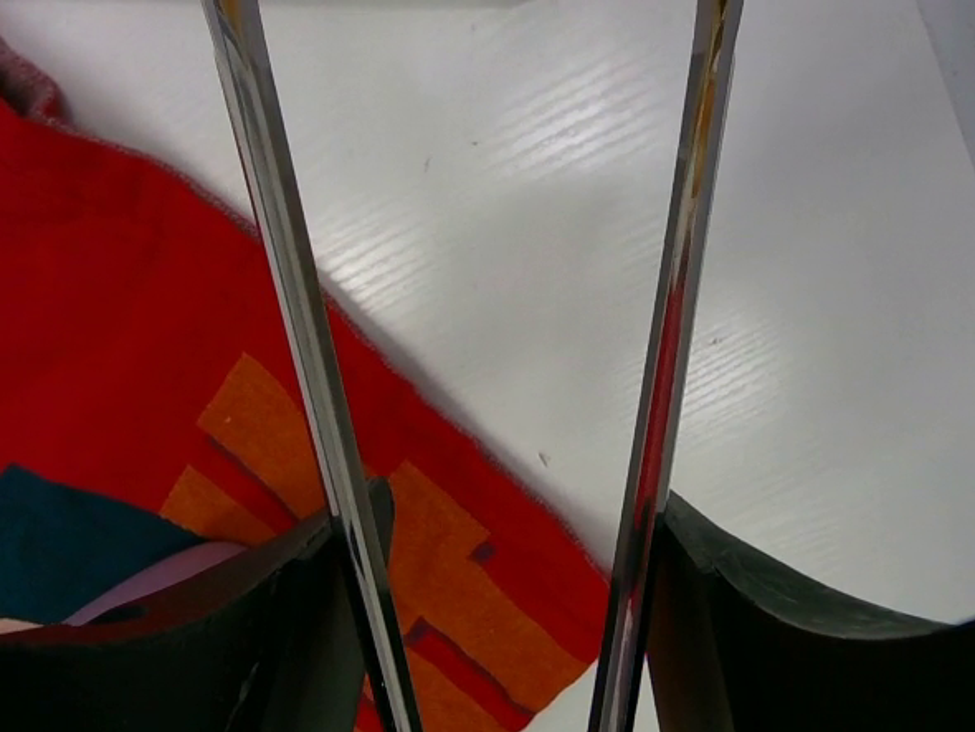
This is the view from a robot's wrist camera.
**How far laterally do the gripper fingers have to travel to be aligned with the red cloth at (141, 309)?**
5.8 inches left

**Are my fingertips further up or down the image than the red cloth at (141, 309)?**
Down

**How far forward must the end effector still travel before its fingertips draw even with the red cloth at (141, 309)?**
About 4.3 inches

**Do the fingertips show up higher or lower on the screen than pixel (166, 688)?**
Higher

